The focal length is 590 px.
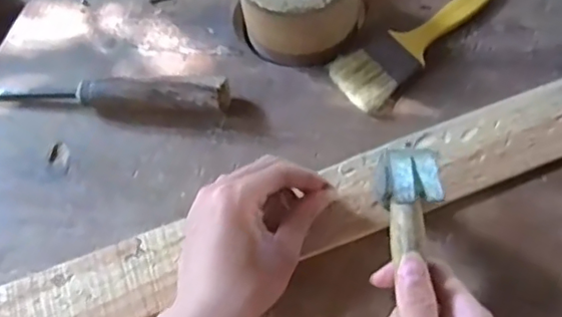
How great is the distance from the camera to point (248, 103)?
50.4 centimetres

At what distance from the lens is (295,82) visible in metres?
0.509

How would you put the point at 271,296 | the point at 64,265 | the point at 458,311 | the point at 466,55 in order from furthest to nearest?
the point at 466,55, the point at 64,265, the point at 271,296, the point at 458,311

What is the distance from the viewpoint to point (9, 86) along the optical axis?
0.519 metres

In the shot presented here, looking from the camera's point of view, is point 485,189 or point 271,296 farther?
point 485,189

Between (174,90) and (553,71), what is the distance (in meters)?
0.317

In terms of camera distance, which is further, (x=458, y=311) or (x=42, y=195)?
(x=42, y=195)

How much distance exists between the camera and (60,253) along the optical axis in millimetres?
460

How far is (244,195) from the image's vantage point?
1.261 ft

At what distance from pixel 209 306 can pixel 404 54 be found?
0.879 ft

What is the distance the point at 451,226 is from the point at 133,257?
0.787 ft

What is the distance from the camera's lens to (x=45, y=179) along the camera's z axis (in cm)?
49.1

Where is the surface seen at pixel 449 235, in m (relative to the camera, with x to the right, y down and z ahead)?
(0.126, 0.057, 0.436)

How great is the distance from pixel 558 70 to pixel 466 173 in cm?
13.2

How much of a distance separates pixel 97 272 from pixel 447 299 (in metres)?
0.252

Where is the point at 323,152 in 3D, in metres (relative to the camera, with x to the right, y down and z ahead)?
(0.034, -0.004, 0.475)

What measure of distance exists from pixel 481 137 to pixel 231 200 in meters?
0.211

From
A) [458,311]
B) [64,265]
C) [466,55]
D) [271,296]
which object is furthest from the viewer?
[466,55]

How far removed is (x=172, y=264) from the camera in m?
0.440

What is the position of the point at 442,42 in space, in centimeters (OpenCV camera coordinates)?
(14.0, -10.0, 50.6)

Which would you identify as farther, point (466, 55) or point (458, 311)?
point (466, 55)

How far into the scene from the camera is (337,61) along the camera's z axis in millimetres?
499

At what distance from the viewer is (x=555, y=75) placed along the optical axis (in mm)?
487
